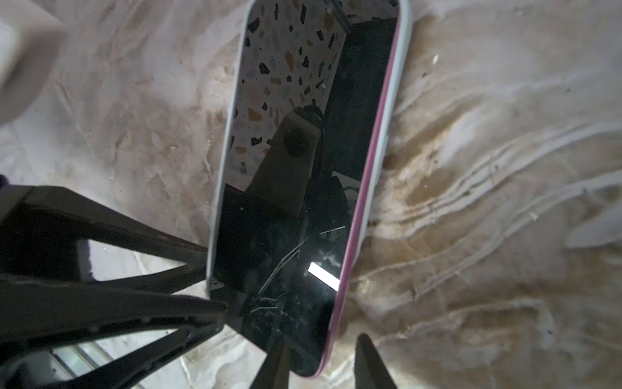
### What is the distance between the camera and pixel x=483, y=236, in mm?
90

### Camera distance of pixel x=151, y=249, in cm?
13.0

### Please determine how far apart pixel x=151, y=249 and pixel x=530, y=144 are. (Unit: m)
0.163

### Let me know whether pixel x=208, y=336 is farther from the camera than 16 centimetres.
no

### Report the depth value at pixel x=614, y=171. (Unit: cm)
7.4

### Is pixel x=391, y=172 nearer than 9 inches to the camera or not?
yes

